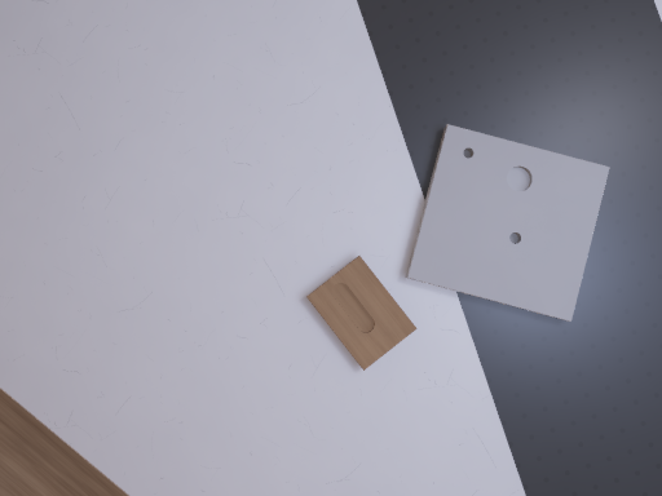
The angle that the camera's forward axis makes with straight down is 2°.
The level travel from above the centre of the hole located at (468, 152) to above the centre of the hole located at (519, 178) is 39mm.
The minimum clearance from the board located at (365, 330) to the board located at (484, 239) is 16mm.
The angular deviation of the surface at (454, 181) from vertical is 90°.
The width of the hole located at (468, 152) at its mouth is 7mm.
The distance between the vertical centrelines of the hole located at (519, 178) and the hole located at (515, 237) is 41mm.
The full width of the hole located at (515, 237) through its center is 8mm.
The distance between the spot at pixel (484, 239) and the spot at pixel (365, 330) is 102mm.
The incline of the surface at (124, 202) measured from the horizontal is 0°.
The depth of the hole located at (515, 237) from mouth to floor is 5mm.
